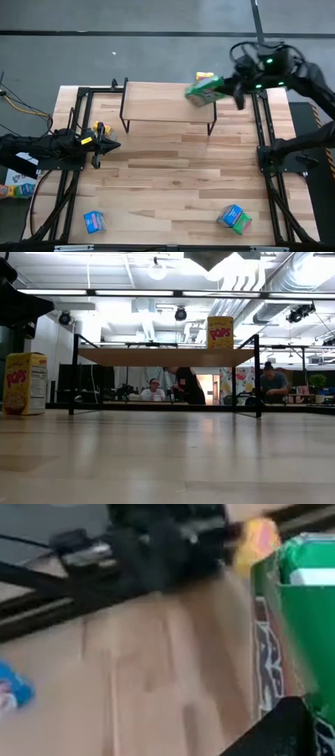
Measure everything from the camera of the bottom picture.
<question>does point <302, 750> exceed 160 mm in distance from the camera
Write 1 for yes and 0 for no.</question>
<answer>0</answer>
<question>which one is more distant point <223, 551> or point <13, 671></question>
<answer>point <13, 671></answer>
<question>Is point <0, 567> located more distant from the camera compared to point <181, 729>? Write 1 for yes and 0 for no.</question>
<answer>1</answer>
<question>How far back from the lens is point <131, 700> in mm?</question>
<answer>approximately 700 mm</answer>
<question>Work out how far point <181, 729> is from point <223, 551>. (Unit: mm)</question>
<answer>approximately 221 mm</answer>
